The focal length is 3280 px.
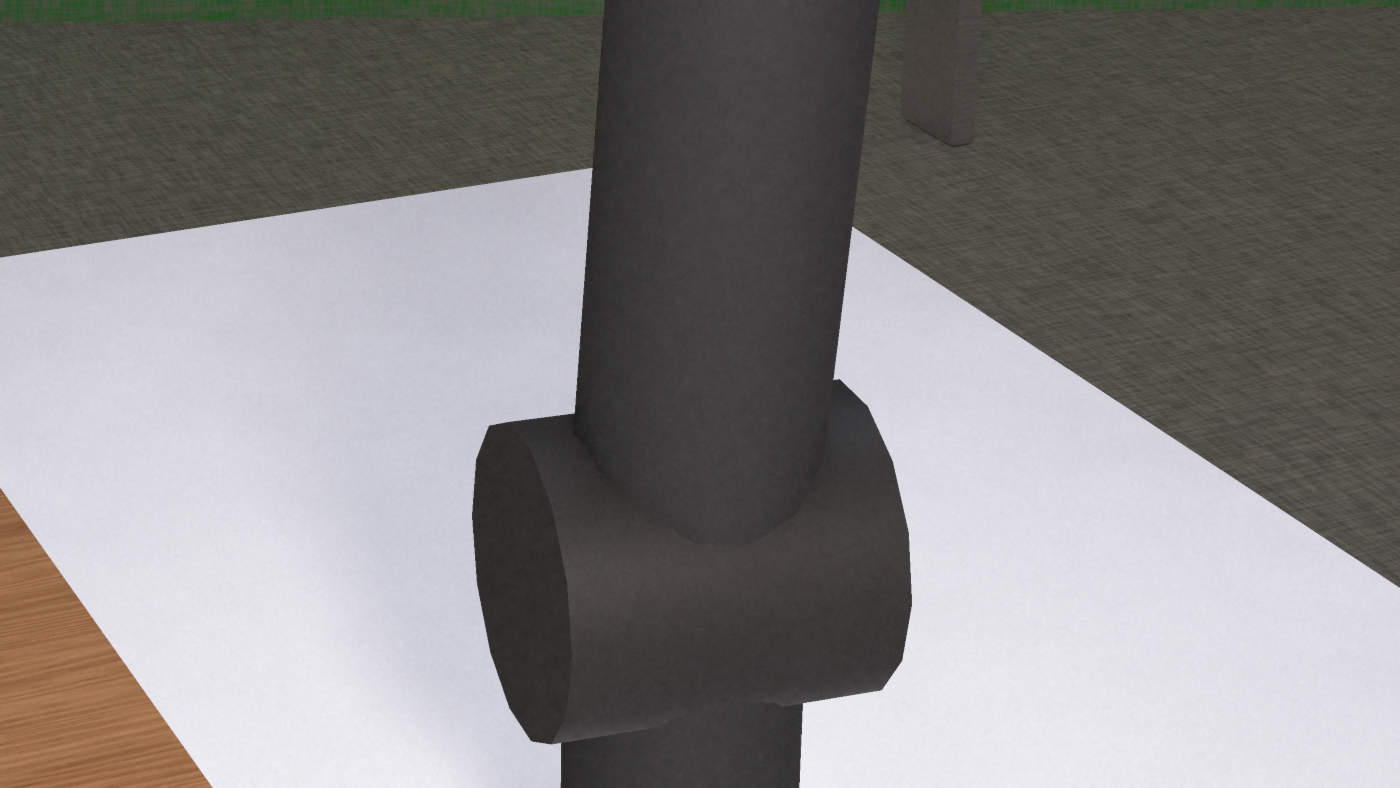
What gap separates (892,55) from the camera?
4.326 metres

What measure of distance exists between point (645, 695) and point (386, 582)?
296 mm

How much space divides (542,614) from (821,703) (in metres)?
0.237

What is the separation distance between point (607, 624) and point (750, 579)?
30 millimetres

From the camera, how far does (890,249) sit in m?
3.681

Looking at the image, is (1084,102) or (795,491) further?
(1084,102)

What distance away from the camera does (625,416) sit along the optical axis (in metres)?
0.619

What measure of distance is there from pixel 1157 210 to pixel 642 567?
3.248m

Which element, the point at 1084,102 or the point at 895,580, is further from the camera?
the point at 1084,102

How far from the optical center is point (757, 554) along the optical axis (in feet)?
2.069

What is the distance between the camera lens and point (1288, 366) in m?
3.402

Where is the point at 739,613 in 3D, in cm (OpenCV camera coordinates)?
(0.8, 4.2, 63.1)

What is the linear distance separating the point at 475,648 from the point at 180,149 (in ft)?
10.216

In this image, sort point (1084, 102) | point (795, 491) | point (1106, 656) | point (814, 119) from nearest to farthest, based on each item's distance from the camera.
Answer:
point (814, 119)
point (795, 491)
point (1106, 656)
point (1084, 102)

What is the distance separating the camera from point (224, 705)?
2.799 feet

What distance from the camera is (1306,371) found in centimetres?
339.1

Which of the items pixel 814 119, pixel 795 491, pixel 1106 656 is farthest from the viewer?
pixel 1106 656

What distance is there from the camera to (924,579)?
929 millimetres

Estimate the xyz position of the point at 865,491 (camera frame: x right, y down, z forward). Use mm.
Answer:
(32, 19, 641)

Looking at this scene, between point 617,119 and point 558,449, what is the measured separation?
0.240 ft

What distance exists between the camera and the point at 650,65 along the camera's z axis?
579 mm

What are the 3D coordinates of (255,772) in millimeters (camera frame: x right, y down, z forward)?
(-111, 95, 822)
